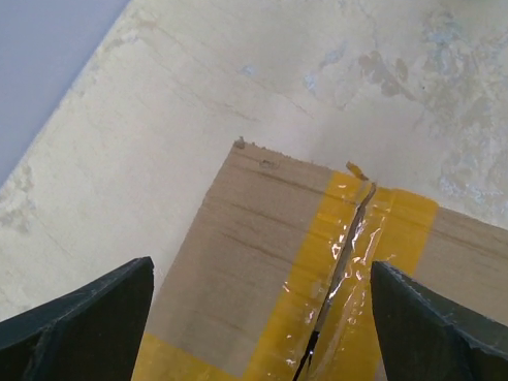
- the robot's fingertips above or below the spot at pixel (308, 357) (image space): Above.
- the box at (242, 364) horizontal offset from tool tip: 1.0 cm left.
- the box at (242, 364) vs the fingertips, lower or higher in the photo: Lower.
